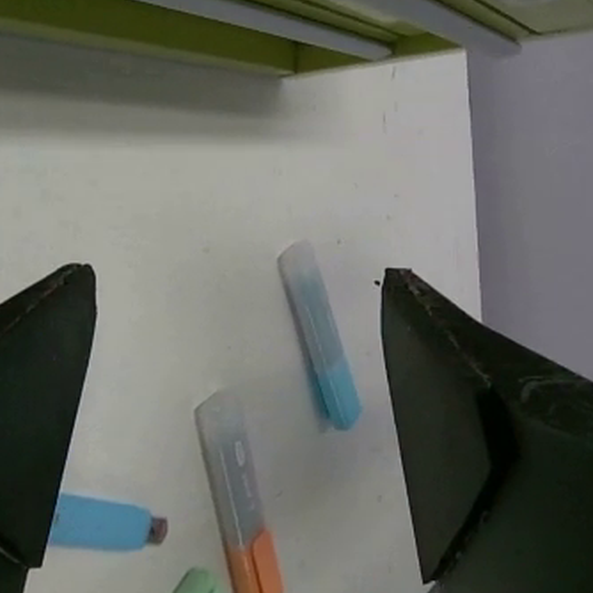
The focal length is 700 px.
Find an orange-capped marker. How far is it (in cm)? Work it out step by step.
Position in the image: (251, 556)
Endpoints: (215, 509), (258, 499)
Size in pixels = √((258 - 215)² + (509 - 499)²) = 44 px
Real size ≈ 2.2 cm
Depth = focal length × real size / size in pixels = 700 × 2.2 / 44 = 35.0 cm
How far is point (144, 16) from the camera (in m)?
0.286
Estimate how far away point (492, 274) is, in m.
0.698
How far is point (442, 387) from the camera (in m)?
0.098
